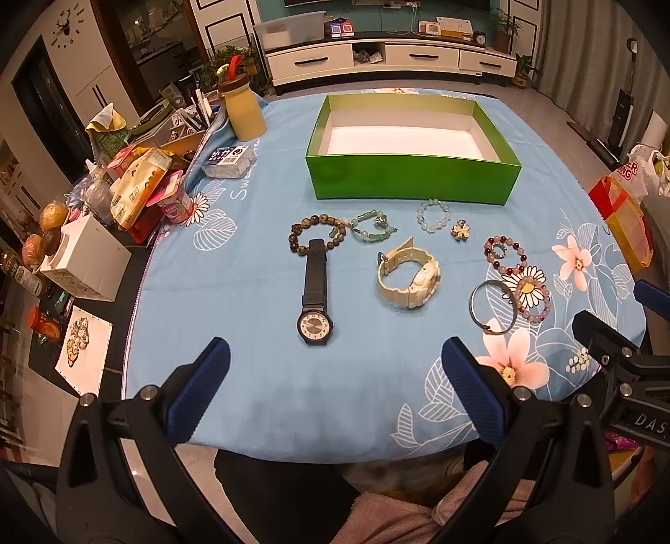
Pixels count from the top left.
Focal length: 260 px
Prompt: Which is nearer to the camera, would you say: the point at x=153, y=81 or the point at x=263, y=320?
Response: the point at x=263, y=320

Prompt: Taking depth into account, what's the distance between the point at x=181, y=273 and the point at x=328, y=81?
Response: 1879 millimetres

Prompt: The point at x=202, y=303: more than 200 millimetres from the lens or not? Yes or no?
Response: yes

Prompt: Where along the depth axis is the point at x=181, y=273, counting from the camera?
Response: 311 millimetres

Prompt: Of the point at x=320, y=134 and the point at x=273, y=449, which lies nearer to the camera?
Response: the point at x=273, y=449

Prompt: Tell me how far into the scene the point at x=328, y=81 sits, measured from the camera.
Response: 1571 millimetres

